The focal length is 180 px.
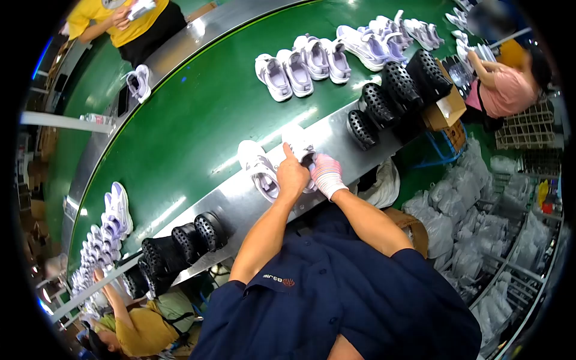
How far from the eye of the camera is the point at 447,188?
3.677 ft

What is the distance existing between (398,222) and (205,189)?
105.2cm

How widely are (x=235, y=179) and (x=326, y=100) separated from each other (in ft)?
1.438

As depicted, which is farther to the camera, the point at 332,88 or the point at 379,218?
the point at 332,88

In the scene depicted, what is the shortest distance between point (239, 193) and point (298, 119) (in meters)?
0.326

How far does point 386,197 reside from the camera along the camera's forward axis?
1184mm

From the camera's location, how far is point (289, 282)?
244 millimetres

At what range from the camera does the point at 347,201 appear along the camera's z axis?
0.432m

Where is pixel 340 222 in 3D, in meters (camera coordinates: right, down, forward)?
(0.141, 0.126, 0.553)

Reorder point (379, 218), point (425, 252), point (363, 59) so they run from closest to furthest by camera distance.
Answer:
1. point (379, 218)
2. point (363, 59)
3. point (425, 252)

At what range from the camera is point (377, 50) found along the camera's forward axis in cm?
53.9

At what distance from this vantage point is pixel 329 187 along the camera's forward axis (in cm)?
48.0

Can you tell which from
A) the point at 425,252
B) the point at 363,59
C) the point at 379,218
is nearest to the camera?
the point at 379,218

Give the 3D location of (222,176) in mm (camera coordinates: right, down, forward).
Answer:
(-252, -19, 610)

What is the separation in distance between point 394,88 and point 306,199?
1.522 ft

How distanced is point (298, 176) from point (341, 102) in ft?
1.227

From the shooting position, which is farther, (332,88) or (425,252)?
(425,252)

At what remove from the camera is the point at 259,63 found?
22.36 inches

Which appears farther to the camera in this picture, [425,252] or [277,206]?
[425,252]

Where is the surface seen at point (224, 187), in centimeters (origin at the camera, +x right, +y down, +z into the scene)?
(-24.6, 1.8, 60.7)

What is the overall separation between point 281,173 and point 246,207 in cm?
21.2

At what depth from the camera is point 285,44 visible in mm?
568

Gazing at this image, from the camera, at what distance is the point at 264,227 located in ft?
1.213
